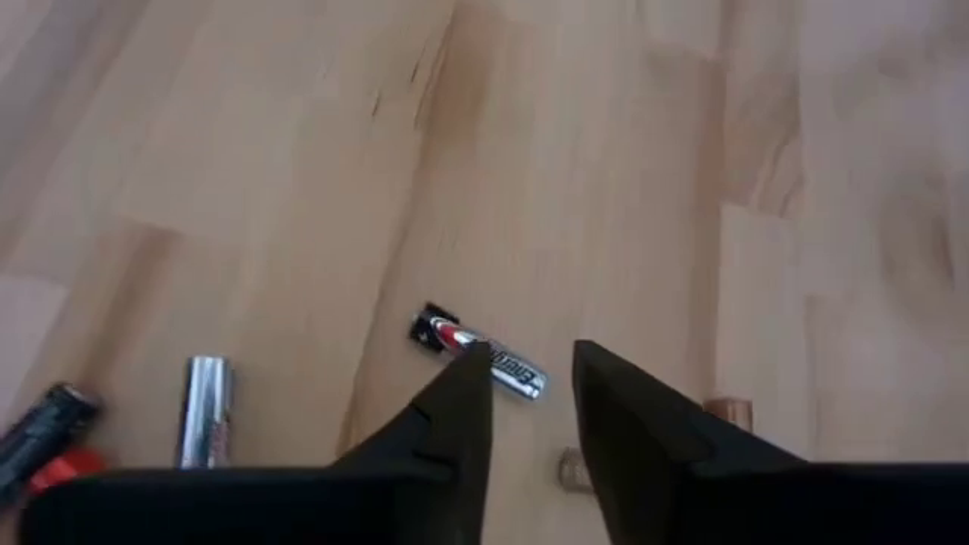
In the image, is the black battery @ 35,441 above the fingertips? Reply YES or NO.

NO

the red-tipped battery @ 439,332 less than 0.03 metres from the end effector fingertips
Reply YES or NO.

NO

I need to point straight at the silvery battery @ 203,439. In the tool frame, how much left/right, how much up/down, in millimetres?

left 91 millimetres, then down 36 millimetres

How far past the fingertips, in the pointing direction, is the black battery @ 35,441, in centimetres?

1.1 centimetres

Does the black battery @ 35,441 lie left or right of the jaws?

left

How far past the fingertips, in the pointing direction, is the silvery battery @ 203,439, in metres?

0.018 metres

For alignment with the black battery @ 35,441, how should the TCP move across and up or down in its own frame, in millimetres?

left 131 millimetres, then down 31 millimetres

